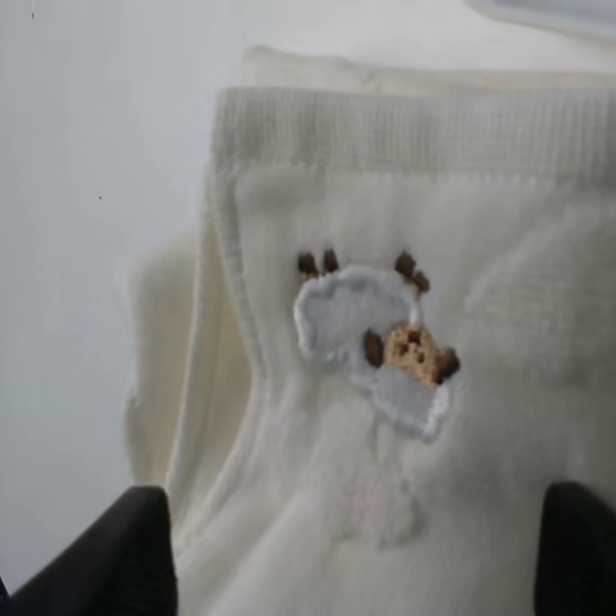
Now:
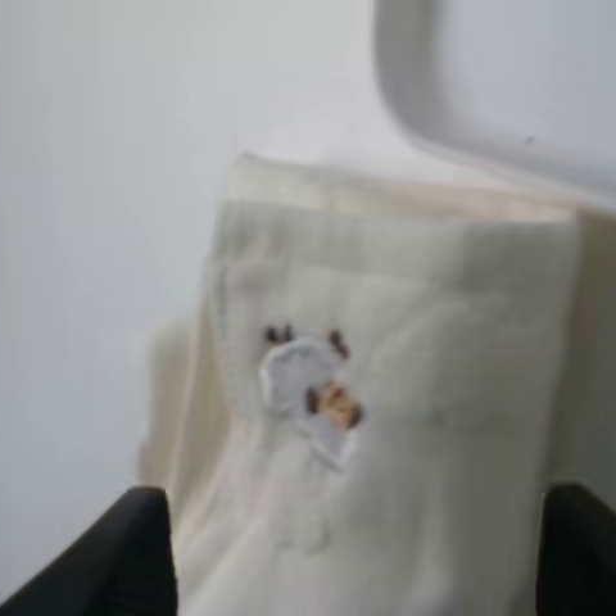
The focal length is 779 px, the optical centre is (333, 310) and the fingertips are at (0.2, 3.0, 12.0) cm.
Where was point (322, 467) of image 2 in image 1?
[396, 434]
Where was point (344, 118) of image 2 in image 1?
out of view
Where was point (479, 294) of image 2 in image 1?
out of view
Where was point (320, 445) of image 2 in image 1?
[389, 406]
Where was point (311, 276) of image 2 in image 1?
[360, 183]
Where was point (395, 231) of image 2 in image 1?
[493, 111]
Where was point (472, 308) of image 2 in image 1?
out of view
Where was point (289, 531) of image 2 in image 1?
[350, 517]
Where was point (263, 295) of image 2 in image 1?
[291, 213]
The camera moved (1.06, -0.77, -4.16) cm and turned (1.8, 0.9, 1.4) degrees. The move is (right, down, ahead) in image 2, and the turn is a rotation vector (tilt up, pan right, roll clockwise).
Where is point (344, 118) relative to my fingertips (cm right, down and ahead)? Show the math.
Match in image 1: out of view, so can't triangulate
Depth ≈ 21.8 cm
Right of the camera = (x - centre x) * depth / focal length = (344 - 333) * 21.8 / 779 = 0.3 cm
Down from the camera = (y - centre y) * depth / focal length = (118 - 310) * 21.8 / 779 = -5.4 cm
From the fingertips = (right, down, depth) - fingertips = (0.3, -5.4, 21.8) - (0.2, 3.0, 12.0) = (0.1, -8.4, 9.8) cm
Is that point where the fingertips would close? no
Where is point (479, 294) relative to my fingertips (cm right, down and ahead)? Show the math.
Match in image 1: out of view, so can't triangulate
Depth ≈ 15.2 cm
Right of the camera = (x - centre x) * depth / focal length = (479 - 333) * 15.2 / 779 = 2.8 cm
Down from the camera = (y - centre y) * depth / focal length = (294 - 310) * 15.2 / 779 = -0.3 cm
From the fingertips = (right, down, depth) - fingertips = (2.8, -0.3, 15.2) - (0.2, 3.0, 12.0) = (2.6, -3.3, 3.2) cm
Is that point where the fingertips would close? no
